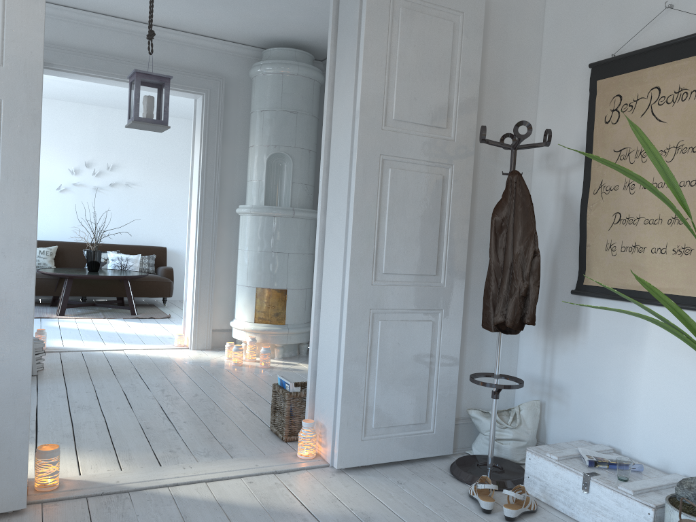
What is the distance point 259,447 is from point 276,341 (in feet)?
7.25

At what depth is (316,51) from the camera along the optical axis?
556 cm

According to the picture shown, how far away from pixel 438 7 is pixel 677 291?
5.50 feet

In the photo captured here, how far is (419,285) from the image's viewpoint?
2936mm

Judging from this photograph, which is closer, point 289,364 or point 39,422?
point 39,422

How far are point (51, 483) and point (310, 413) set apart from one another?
122 centimetres

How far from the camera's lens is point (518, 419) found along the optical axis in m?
3.08

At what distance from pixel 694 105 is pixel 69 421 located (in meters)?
3.41

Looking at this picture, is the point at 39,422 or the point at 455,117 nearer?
the point at 455,117

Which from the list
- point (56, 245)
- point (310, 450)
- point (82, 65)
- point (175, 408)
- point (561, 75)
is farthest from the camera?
point (56, 245)

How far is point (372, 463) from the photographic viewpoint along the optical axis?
2880 millimetres

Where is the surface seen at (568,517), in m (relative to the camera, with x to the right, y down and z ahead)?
(0.91, 1.01, 2.48)

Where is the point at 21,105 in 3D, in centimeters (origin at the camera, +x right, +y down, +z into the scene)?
(-114, -59, 211)

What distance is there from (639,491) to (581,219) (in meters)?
1.29

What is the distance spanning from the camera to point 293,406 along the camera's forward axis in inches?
126

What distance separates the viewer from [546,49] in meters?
3.26

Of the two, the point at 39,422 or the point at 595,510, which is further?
the point at 39,422

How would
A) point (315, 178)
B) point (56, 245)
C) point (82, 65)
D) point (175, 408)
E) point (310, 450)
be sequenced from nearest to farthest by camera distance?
point (310, 450) < point (175, 408) < point (82, 65) < point (315, 178) < point (56, 245)

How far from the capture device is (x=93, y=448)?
2.92 m

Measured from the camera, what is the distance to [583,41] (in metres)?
3.04

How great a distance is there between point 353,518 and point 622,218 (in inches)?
69.8

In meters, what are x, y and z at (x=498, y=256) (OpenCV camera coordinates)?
(0.69, -0.07, 2.76)

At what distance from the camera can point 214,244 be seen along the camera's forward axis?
218 inches
